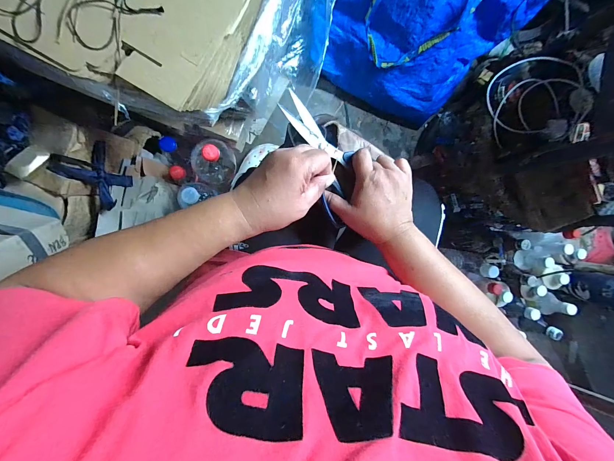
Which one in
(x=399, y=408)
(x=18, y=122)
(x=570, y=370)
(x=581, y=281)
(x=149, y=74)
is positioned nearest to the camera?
(x=399, y=408)

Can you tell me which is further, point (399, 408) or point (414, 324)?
point (414, 324)

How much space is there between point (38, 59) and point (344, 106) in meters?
0.692

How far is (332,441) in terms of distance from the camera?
140 millimetres

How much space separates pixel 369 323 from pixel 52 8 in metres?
0.475

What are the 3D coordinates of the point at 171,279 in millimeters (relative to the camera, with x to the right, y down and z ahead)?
(-129, 46, 259)

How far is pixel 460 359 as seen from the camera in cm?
19.7

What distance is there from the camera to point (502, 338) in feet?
0.938

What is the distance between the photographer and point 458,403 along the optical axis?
17.3cm

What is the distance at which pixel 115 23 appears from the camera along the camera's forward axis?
0.321 m

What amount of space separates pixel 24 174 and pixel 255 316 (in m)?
0.440

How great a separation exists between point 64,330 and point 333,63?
2.626 ft

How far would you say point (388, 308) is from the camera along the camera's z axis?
0.728 ft

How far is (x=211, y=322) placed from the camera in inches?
7.04

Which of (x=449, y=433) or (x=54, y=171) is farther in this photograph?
(x=54, y=171)

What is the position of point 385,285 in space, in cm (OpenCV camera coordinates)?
(7.4, 5.2, 25.7)

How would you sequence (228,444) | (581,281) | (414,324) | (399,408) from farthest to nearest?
(581,281) → (414,324) → (399,408) → (228,444)

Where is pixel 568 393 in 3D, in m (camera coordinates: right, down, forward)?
(0.236, 0.147, 0.246)

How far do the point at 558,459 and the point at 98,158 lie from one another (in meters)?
0.619

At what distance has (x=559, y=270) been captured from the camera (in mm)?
798

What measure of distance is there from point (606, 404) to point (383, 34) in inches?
47.77

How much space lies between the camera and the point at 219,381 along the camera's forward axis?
0.149m

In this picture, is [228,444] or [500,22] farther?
[500,22]
